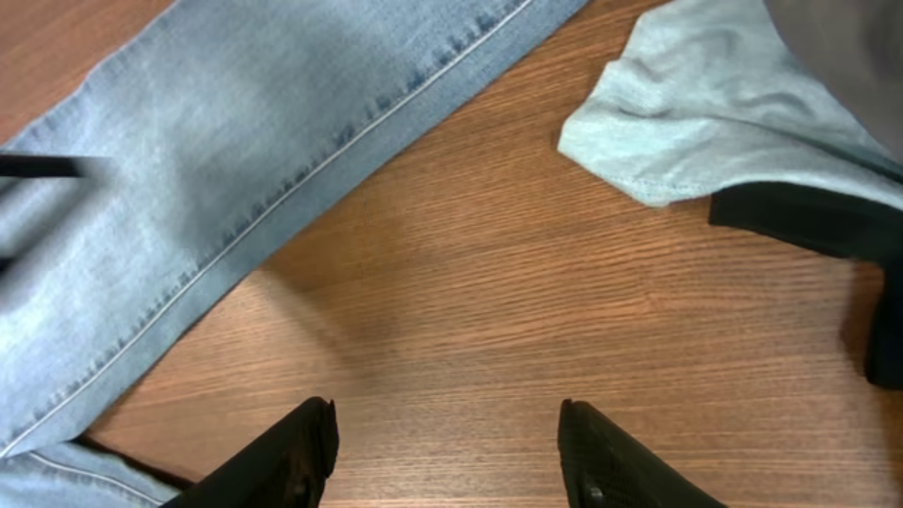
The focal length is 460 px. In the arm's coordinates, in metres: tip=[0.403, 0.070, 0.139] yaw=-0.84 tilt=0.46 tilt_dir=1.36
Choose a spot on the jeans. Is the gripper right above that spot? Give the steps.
Jeans: pixel (264, 96)
Where the gripper would land: (530, 303)
Error right in the image ≈ -0.164 m
Error up in the image ≈ 0.120 m
Image right, in the arm's axes = (cos(yaw), sin(yaw)) = (cos(-0.84), sin(-0.84)) = (0.667, -0.745)
Image up, in the arm's axes = (-sin(yaw), cos(yaw)) = (0.745, 0.667)
Move = error right × image right + error up × image up = -0.164 × (0.667, -0.745) + 0.120 × (0.745, 0.667) = (-0.020, 0.202) m
New position = tip + move = (0.403, 0.070) + (-0.020, 0.202) = (0.383, 0.272) m
Length of the move = √((-0.020)² + 0.202²) = 0.203 m
Lined up (within 0.02 m)? 0.203 ≥ 0.02, so no
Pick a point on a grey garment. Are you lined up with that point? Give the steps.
Grey garment: pixel (707, 117)
Where the gripper would land: (530, 303)
Error right in the image ≈ 0.077 m
Error up in the image ≈ 0.088 m
Image right, in the arm's axes = (cos(yaw), sin(yaw)) = (cos(-0.84), sin(-0.84)) = (0.667, -0.745)
Image up, in the arm's axes = (-sin(yaw), cos(yaw)) = (0.745, 0.667)
Move = error right × image right + error up × image up = 0.077 × (0.667, -0.745) + 0.088 × (0.745, 0.667) = (0.117, 0.001) m
New position = tip + move = (0.403, 0.070) + (0.117, 0.001) = (0.520, 0.071) m
Length of the move = √(0.117² + 0.001²) = 0.117 m
Lined up (within 0.02 m)? 0.117 ≥ 0.02, so no
